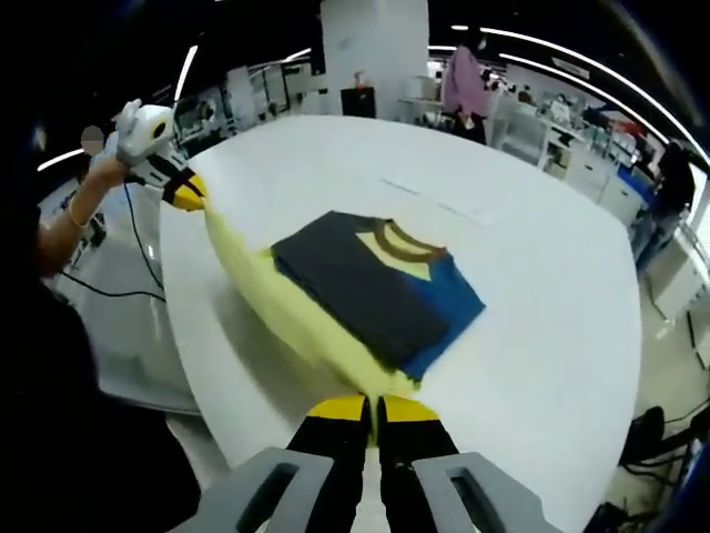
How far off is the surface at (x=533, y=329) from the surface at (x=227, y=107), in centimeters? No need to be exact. 591cm
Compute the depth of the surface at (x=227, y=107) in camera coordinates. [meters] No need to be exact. 3.28m
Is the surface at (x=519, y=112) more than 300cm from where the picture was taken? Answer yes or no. No
